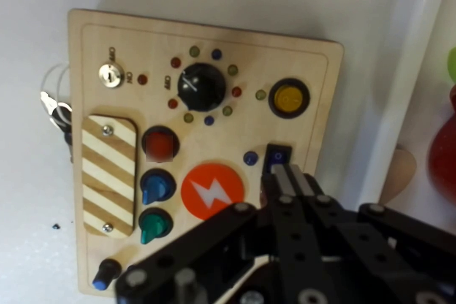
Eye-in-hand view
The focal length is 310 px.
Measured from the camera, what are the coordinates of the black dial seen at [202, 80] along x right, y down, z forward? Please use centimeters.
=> [-1.3, -3.7, 16.0]
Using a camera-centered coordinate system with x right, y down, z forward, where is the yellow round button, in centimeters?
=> [3.4, -3.1, 17.2]
